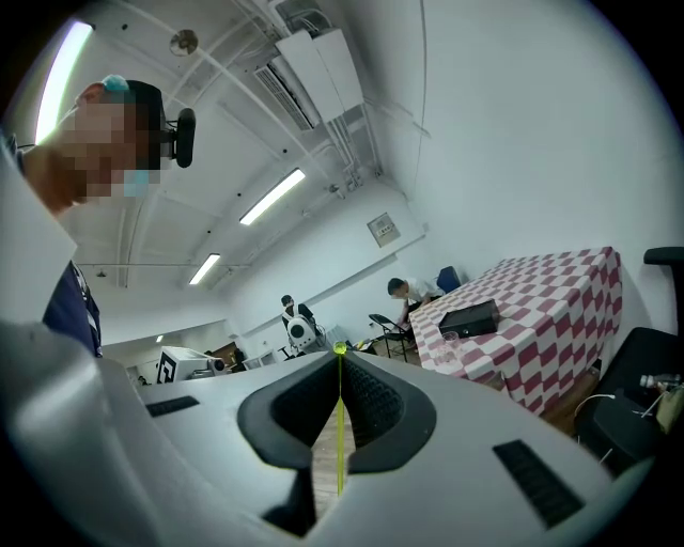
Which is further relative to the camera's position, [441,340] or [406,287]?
[406,287]

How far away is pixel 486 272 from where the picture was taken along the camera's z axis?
1086 mm

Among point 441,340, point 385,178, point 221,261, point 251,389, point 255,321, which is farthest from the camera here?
point 255,321

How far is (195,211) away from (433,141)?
3.46m

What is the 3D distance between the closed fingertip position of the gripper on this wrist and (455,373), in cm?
56.0

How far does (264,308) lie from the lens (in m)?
3.97

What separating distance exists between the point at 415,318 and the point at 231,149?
2.88 m

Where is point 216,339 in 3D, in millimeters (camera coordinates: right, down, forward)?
(-4201, 2264, 4405)

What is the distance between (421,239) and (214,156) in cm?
356.4

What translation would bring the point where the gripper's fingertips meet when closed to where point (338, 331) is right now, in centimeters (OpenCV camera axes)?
(-5.6, 107.7, 283.5)

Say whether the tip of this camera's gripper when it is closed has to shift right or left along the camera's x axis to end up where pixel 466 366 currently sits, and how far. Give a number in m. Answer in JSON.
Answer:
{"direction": "right", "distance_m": 0.415}

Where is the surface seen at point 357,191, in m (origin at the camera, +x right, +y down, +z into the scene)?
(0.334, -1.685, 3.181)

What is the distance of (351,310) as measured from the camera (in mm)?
3376

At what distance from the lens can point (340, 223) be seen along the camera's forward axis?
3307mm

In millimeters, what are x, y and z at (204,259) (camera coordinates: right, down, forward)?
(-3164, -297, 3080)

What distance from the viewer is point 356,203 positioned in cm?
319.4

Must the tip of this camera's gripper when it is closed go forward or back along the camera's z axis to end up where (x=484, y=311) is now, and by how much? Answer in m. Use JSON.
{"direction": "forward", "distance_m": 0.417}

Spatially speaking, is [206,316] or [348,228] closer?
[348,228]

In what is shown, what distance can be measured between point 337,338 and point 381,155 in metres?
3.34

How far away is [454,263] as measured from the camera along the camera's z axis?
7.378 ft

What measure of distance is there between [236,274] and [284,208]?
8.605 feet

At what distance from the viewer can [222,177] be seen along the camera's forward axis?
1889 millimetres

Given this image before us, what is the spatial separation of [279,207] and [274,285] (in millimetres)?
1890

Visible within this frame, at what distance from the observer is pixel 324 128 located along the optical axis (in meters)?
1.86

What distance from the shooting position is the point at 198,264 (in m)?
3.06

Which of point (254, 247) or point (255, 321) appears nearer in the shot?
point (254, 247)

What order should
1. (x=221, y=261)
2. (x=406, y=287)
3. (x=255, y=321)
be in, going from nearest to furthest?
(x=406, y=287) → (x=221, y=261) → (x=255, y=321)
